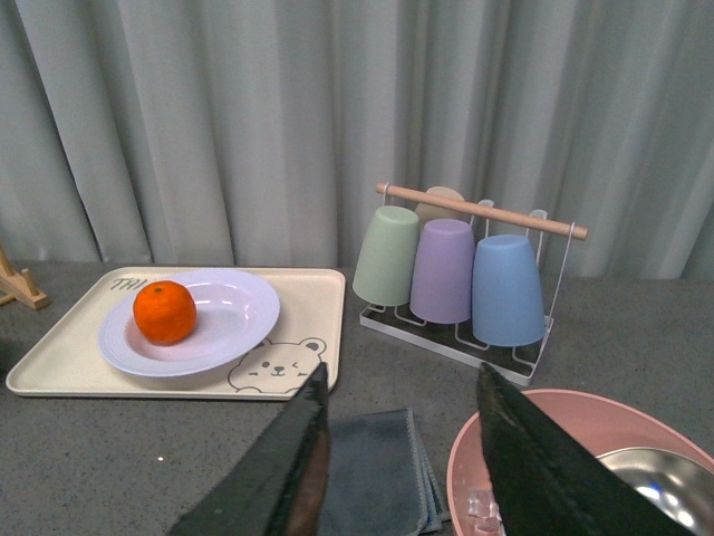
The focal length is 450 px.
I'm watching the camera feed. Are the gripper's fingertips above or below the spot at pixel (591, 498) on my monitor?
Above
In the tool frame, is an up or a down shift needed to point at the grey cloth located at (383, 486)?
Down
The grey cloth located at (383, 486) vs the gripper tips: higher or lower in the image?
Lower
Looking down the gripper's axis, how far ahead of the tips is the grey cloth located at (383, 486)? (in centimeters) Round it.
About 17 cm
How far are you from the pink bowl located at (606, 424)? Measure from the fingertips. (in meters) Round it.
About 0.34 m
